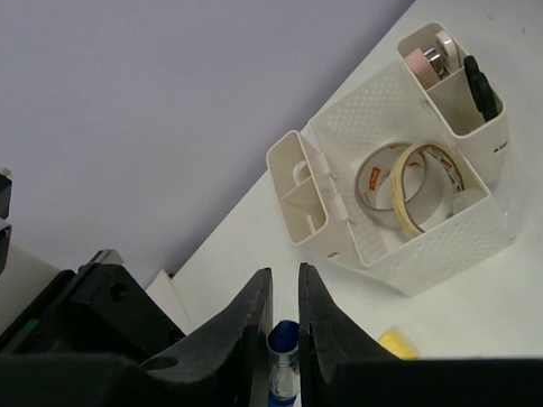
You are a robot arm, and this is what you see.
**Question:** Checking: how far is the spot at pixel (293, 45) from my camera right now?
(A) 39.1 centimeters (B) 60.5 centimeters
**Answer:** B

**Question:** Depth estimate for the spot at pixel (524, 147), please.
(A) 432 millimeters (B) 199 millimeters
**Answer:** A

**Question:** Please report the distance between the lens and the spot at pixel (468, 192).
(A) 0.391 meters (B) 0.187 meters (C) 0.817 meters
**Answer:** A

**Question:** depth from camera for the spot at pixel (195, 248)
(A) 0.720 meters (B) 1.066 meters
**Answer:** A

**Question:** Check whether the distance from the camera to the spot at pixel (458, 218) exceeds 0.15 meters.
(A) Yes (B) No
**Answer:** A

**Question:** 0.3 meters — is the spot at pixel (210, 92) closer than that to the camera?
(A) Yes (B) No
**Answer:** B

